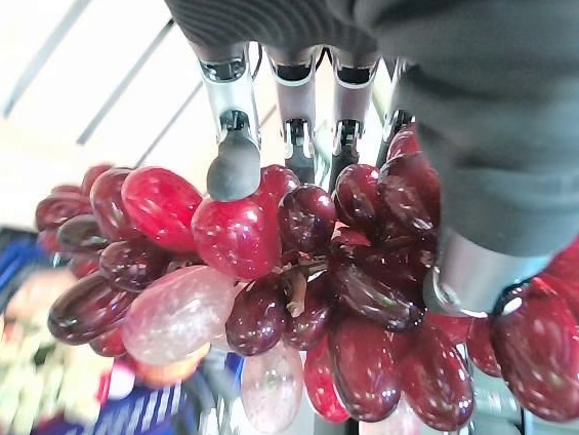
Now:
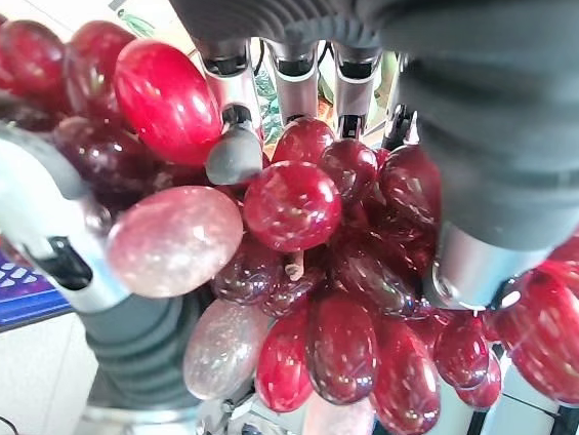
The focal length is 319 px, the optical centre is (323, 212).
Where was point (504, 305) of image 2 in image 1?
on the gripper
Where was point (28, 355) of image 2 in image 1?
out of view
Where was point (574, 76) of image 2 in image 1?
on the gripper
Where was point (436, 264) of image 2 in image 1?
on the gripper
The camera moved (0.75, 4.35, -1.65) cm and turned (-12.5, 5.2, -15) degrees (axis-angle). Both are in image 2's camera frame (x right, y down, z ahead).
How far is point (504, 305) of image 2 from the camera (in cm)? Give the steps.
In image 1: it moves with the camera, so can't triangulate
Depth by eye ≈ 8.3 cm
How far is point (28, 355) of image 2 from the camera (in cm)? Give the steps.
In image 1: out of view, so can't triangulate
Depth by eye ≈ 83.3 cm
